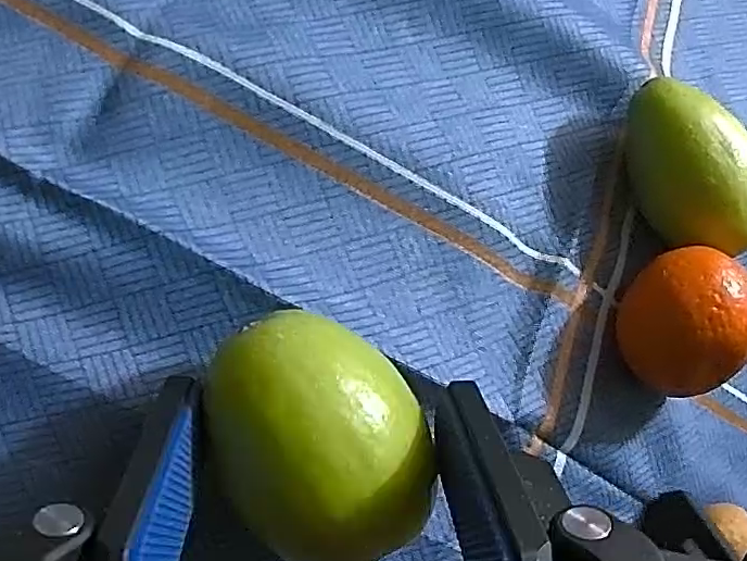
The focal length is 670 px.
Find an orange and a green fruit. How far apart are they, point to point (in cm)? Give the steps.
Orange: at (691, 309), depth ≈ 13.6 cm
Green fruit: at (323, 451), depth ≈ 9.7 cm
Gap in the image plane ≈ 8.8 cm
Depth gap = 13.6 - 9.7 = 3.9 cm
Total distance = √(gap in the image plane² + depth gap²) = √(8.8² + 3.9²) = 9.6 cm
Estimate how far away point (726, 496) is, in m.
0.160
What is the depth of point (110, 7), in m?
0.146
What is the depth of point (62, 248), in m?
0.133
